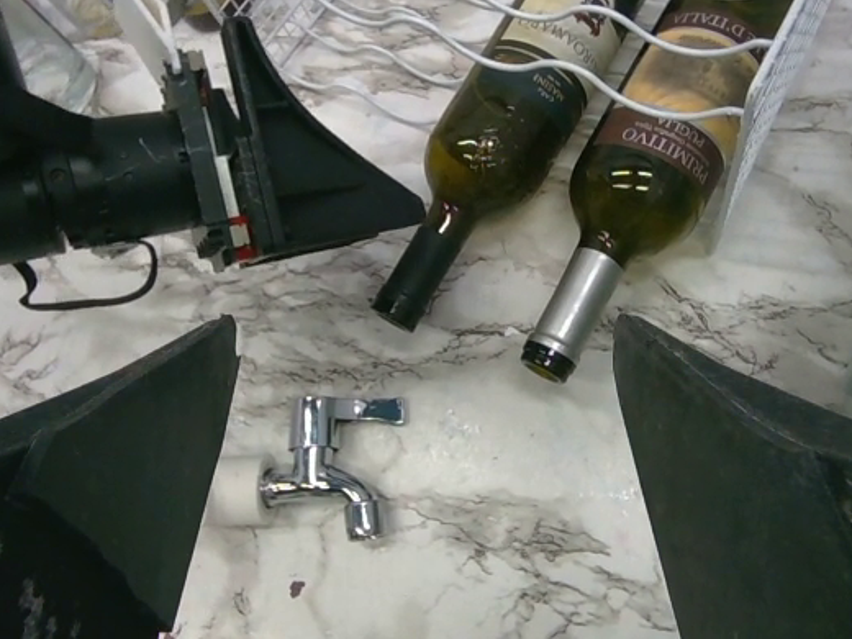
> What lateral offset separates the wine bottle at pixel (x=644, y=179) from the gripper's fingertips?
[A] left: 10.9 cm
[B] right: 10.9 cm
[B] right: 10.9 cm
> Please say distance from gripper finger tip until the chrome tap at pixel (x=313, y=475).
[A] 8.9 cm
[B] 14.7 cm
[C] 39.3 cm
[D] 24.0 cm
[D] 24.0 cm
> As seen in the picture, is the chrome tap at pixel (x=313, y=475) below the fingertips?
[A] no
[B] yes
[B] yes
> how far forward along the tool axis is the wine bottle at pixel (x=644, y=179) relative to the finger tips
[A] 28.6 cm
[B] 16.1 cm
[B] 16.1 cm
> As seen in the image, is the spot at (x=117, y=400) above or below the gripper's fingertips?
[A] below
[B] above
[A] below
